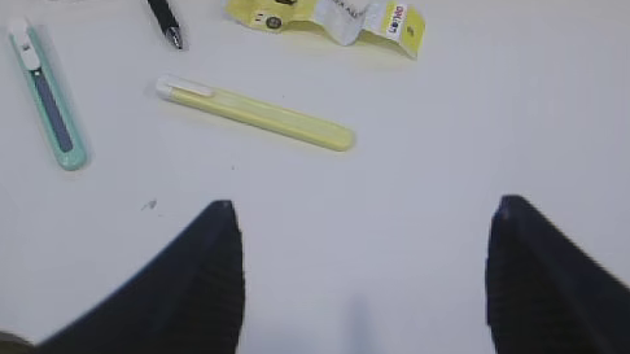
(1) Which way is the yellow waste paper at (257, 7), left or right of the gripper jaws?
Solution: That's left.
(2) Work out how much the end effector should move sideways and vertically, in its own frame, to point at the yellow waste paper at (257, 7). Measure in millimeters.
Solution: It's 69 millimeters left and 66 millimeters down.
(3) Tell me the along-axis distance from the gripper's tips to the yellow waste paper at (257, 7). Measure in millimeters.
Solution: Still 341 millimeters.
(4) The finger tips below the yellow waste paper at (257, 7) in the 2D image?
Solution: Yes.
